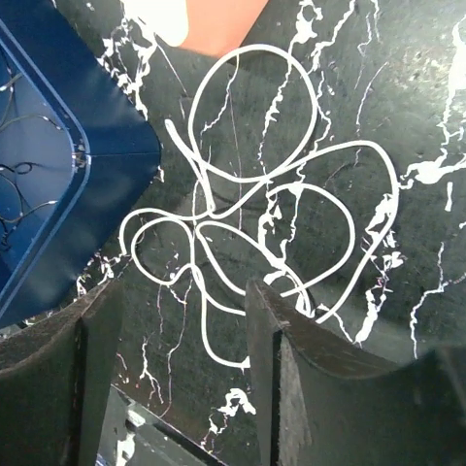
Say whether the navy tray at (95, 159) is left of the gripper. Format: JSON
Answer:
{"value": true}
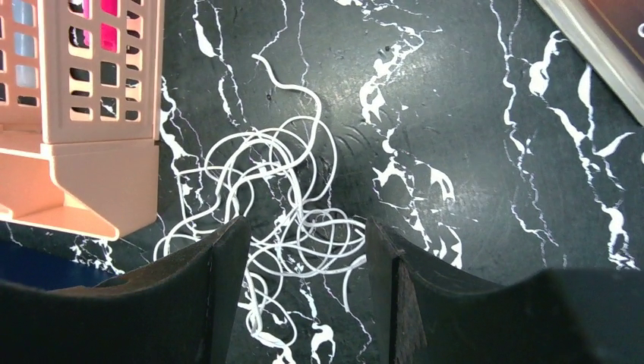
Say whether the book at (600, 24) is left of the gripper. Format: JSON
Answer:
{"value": false}
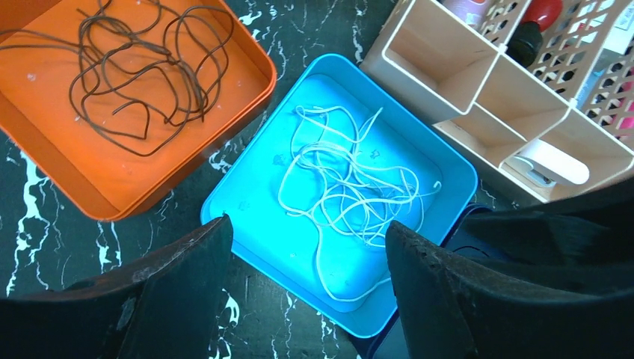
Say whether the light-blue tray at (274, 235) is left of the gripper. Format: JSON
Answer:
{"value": true}
